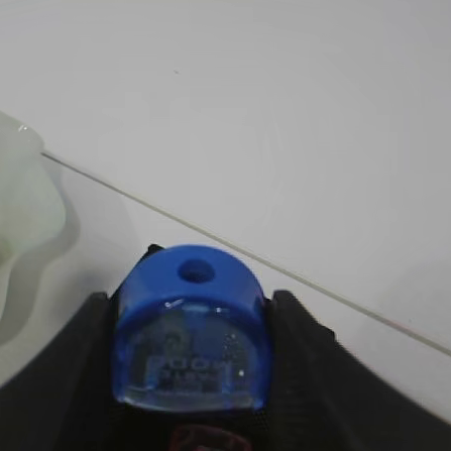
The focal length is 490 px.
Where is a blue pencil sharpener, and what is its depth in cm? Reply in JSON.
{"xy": [193, 342], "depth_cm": 10.4}
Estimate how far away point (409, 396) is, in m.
0.27
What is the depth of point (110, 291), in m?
0.30
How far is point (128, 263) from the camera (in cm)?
31.2
